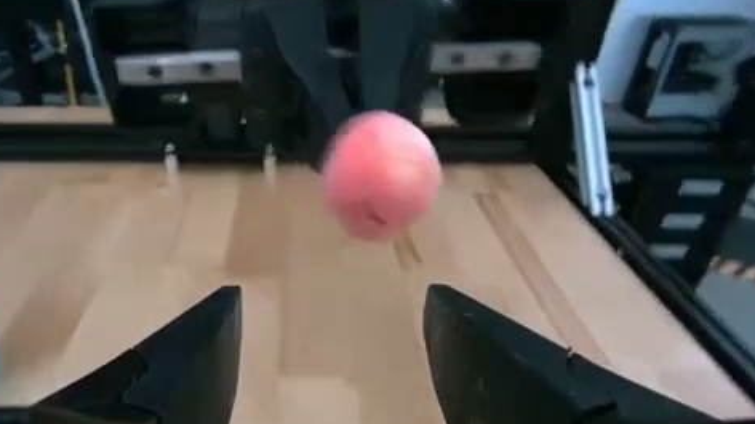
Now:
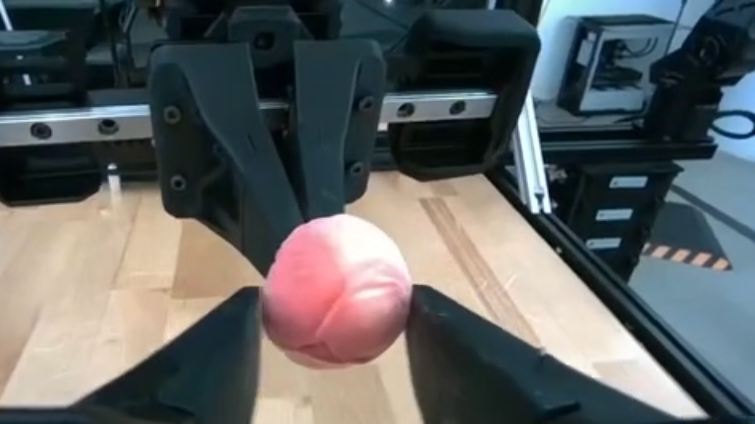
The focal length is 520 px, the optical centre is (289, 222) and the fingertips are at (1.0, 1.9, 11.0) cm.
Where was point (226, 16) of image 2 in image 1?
out of view
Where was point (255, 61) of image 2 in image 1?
[326, 12]
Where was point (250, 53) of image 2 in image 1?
[323, 4]
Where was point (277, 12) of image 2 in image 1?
out of view
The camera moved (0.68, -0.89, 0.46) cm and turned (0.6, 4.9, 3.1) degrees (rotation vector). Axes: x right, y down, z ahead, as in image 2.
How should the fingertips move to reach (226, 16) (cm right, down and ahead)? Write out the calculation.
Same point in image 1: out of view, so can't triangulate
Estimated depth ≈ 16.9 cm
Right of the camera = (x − centre x) × depth / focal length = (226 − 289) × 16.9 / 520 = -2.0 cm
Down from the camera = (y − centre y) × depth / focal length = (16 − 222) × 16.9 / 520 = -6.7 cm
Offset = (right, down, depth) − fingertips = (-2.0, -6.7, 16.9) − (1.0, 1.9, 11.0) = (-3.0, -8.6, 5.9) cm
Between the fingers? no
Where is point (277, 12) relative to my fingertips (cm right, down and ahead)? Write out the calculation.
Same point in image 1: out of view, so can't triangulate
Estimated depth ≈ 16.3 cm
Right of the camera = (x − centre x) × depth / focal length = (277 − 289) × 16.3 / 520 = -0.4 cm
Down from the camera = (y − centre y) × depth / focal length = (12 − 222) × 16.3 / 520 = -6.6 cm
Offset = (right, down, depth) − fingertips = (-0.4, -6.6, 16.3) − (1.0, 1.9, 11.0) = (-1.4, -8.5, 5.3) cm
Between the fingers? no
